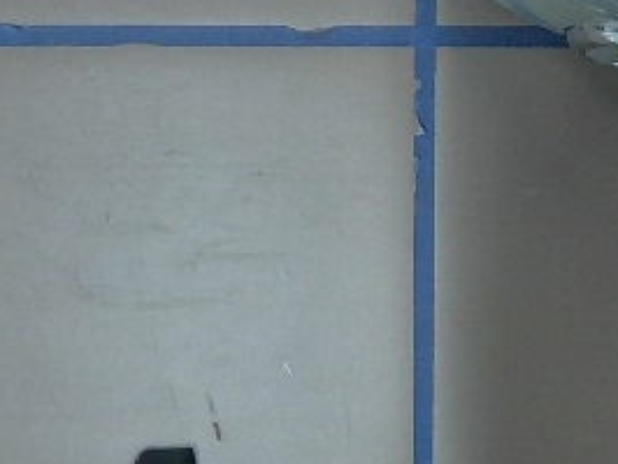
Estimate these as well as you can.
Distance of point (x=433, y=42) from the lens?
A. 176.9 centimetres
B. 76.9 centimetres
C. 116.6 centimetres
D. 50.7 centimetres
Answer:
D.
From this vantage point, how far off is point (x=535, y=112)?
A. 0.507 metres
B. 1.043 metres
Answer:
A.
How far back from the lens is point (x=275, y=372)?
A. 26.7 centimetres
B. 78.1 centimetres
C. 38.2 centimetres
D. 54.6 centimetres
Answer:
D.
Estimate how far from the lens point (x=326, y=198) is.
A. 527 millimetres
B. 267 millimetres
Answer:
A.
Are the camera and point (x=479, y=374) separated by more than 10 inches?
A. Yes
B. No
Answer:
A.
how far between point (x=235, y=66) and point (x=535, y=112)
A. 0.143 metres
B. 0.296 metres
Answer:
A.
